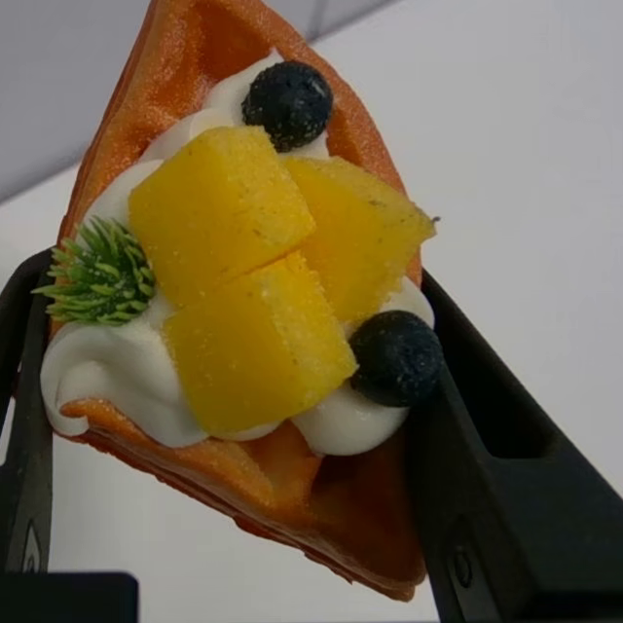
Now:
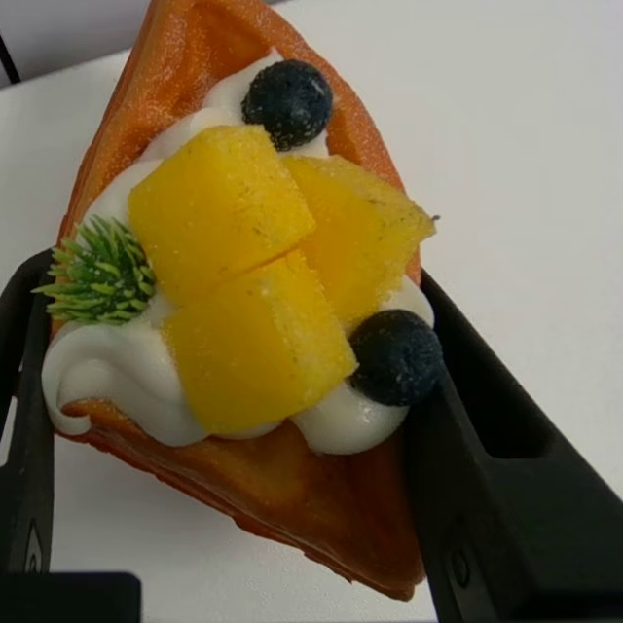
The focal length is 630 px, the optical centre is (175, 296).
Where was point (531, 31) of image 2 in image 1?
out of view
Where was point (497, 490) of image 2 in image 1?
on the gripper
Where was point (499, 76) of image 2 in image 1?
out of view
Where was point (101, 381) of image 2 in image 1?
moved
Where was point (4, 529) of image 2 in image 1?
on the gripper
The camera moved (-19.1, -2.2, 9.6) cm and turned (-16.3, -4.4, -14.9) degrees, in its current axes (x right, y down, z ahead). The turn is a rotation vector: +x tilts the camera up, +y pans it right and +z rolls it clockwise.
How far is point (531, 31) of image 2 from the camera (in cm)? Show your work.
Match in image 1: out of view, so can't triangulate
Depth ≈ 18.8 cm
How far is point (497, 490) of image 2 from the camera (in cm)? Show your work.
Match in image 1: it moves with the camera, so can't triangulate
Depth ≈ 7.8 cm
